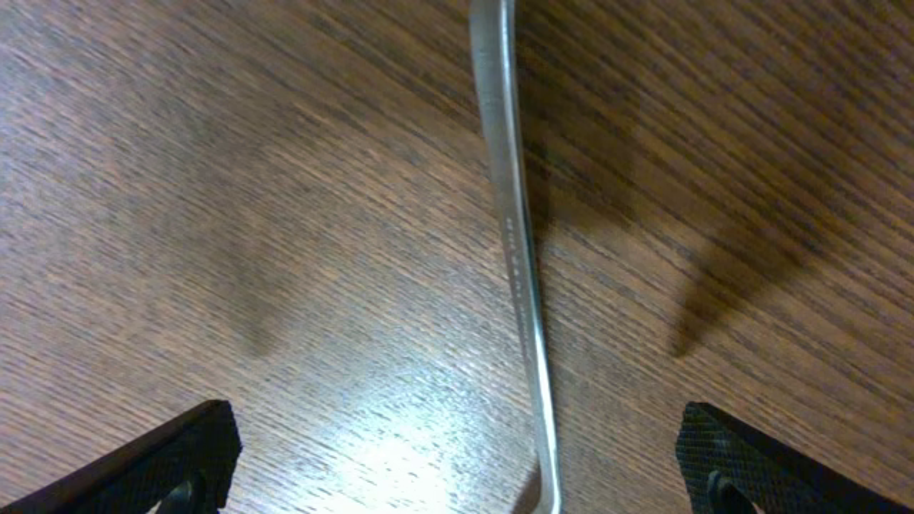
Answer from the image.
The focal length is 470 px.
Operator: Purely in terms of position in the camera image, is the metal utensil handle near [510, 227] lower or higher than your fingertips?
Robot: In the camera image, the metal utensil handle near [510, 227] appears higher than the fingertips.
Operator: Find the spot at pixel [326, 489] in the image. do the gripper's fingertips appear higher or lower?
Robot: The gripper's fingertips are higher in the image.
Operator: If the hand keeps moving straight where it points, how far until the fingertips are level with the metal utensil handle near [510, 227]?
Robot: About 19 millimetres, forward only.
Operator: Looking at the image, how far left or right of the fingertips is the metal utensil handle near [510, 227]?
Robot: Just about 12 millimetres right.
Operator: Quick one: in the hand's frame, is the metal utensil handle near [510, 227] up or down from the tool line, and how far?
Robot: About 36 millimetres up.
